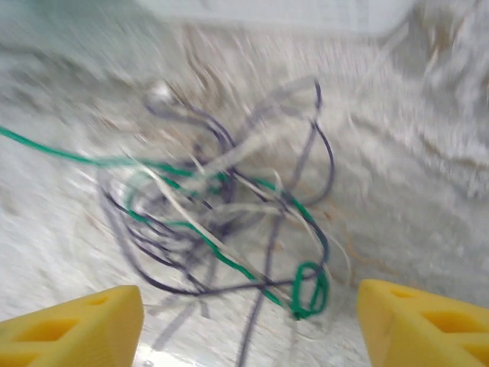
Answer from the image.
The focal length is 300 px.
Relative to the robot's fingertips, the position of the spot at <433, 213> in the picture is higher.
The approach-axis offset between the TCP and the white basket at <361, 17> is 12.1 centimetres.
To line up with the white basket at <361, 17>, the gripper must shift right.
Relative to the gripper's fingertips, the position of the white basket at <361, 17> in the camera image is higher.
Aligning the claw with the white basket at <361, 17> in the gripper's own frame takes 6.5 centimetres right and 8.6 centimetres up.
